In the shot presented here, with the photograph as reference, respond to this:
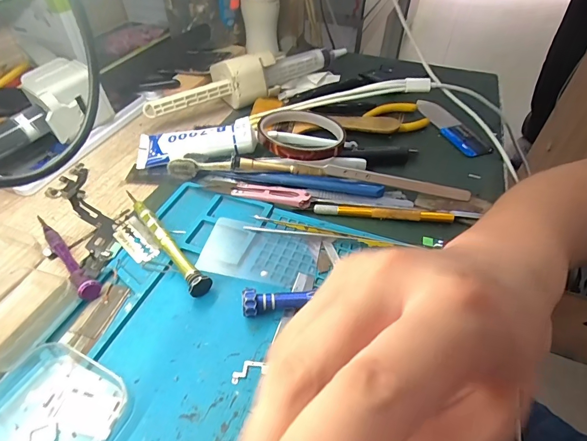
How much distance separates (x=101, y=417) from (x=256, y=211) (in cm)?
17.7

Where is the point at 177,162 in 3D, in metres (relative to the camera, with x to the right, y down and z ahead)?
(-0.105, -0.052, 0.323)

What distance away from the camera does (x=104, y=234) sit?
0.909ft

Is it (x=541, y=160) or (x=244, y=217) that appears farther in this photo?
(x=541, y=160)

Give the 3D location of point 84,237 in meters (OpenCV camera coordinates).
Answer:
(-0.170, 0.014, 0.290)

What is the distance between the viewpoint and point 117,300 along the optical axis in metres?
0.24

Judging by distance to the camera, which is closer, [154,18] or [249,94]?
[249,94]

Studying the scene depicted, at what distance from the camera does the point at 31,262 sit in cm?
26.9

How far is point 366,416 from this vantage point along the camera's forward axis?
0.243ft

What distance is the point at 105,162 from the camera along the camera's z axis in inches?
14.16

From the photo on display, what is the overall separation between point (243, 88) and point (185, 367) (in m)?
0.31

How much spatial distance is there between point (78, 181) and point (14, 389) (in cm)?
19.9

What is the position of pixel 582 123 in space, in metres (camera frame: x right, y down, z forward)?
(0.696, -0.234, 0.860)

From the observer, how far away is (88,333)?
0.23 meters

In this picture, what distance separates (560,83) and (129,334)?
1.70 meters

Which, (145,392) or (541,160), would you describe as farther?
(541,160)

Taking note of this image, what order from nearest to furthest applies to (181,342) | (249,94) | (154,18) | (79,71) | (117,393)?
1. (117,393)
2. (181,342)
3. (79,71)
4. (249,94)
5. (154,18)

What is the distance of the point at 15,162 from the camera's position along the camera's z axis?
352mm

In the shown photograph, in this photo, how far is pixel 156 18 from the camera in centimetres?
58.1

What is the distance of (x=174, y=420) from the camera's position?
0.637 feet

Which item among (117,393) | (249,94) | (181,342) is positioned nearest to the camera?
(117,393)

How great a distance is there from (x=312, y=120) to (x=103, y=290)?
0.26 meters

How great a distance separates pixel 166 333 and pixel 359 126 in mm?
274
